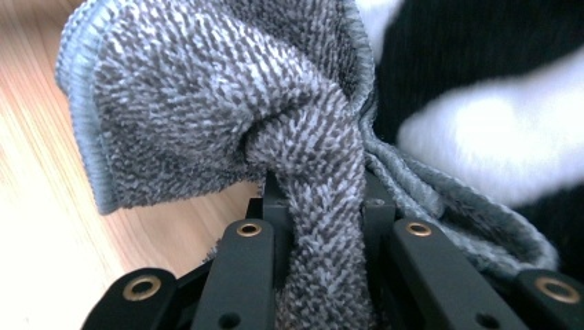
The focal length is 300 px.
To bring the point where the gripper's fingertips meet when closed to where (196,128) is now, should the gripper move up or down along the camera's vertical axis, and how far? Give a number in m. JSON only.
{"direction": "up", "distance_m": 0.018}

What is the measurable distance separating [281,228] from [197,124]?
35mm

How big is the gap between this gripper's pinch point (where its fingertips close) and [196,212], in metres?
0.057

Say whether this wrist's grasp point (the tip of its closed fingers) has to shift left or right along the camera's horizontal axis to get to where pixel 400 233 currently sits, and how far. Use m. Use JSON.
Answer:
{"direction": "right", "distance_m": 0.017}

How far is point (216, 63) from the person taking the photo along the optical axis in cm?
7.3

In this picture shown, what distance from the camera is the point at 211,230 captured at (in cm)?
13.1

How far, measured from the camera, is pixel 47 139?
5.64 inches

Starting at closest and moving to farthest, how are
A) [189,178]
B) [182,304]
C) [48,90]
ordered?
[182,304] < [189,178] < [48,90]

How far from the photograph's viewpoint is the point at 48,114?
0.149m

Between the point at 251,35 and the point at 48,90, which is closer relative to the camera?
the point at 251,35

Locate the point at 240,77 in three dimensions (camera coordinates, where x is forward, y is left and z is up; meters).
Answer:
(0.073, 0.012, 0.021)

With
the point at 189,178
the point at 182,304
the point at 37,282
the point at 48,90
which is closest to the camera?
the point at 182,304

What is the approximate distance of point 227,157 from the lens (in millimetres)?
90

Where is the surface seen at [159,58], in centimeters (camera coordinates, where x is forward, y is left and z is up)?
(7.2, 3.2, 2.6)

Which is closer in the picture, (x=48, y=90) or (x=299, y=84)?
(x=299, y=84)

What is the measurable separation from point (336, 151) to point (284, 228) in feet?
0.080

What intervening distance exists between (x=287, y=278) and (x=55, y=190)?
12.0 cm

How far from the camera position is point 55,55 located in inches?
6.46

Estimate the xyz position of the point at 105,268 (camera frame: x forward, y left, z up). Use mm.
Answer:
(122, 76, -42)

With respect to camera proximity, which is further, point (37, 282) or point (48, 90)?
point (48, 90)

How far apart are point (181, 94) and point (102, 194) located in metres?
0.039

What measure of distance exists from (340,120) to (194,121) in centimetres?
3.8

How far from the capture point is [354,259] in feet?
0.244

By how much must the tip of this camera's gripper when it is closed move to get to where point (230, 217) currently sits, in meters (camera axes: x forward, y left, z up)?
(0.022, 0.036, -0.015)

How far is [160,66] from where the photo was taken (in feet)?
0.238

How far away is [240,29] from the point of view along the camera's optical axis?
2.90 inches
